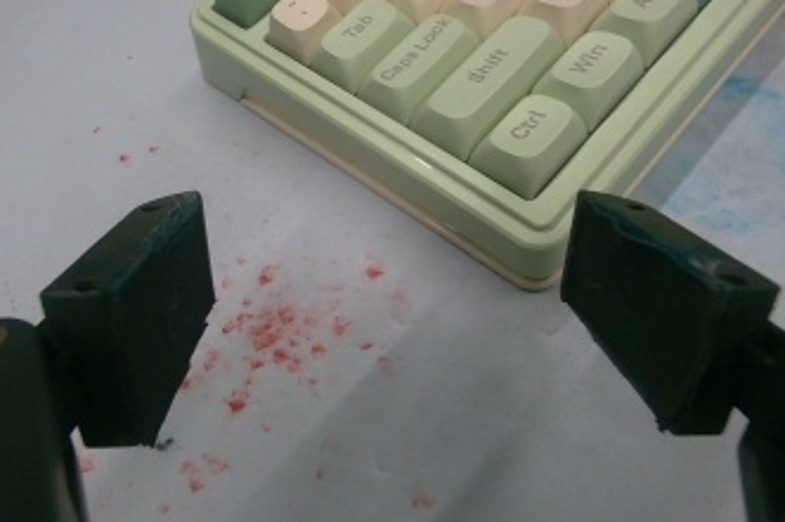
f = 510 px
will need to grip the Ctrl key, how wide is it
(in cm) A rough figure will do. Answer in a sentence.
Edge to edge, the Ctrl key spans 2 cm.

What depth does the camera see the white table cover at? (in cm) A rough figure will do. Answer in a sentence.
The white table cover sits 21 cm from the camera.

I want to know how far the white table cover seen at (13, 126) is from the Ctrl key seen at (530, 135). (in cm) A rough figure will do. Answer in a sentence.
Measured point to point, the white table cover and the Ctrl key are 21 cm apart.

